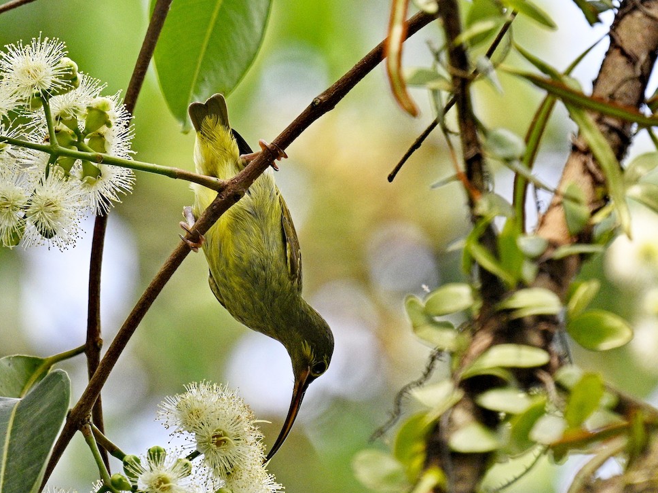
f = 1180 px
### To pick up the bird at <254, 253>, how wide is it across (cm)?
About 3.9 centimetres.

